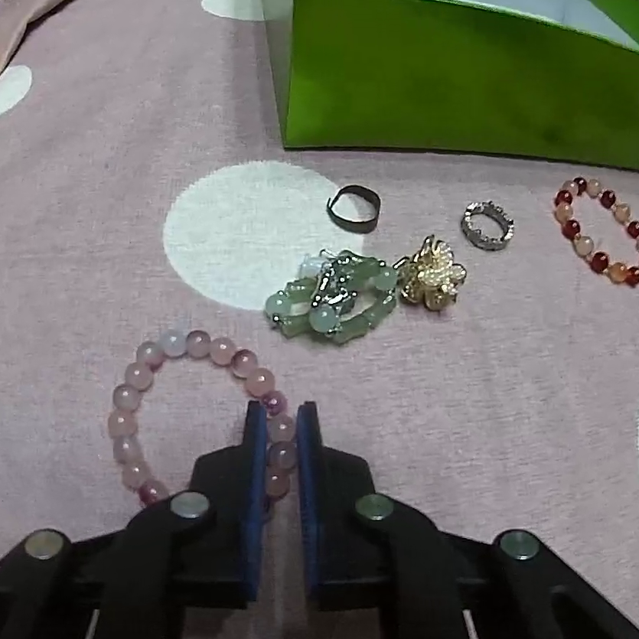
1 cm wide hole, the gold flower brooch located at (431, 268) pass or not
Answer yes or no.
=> no
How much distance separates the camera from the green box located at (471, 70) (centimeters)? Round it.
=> That's 16 cm.
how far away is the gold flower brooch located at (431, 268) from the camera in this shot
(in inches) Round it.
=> 6 in from the camera.
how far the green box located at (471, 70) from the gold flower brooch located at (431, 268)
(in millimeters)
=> I get 84 mm.
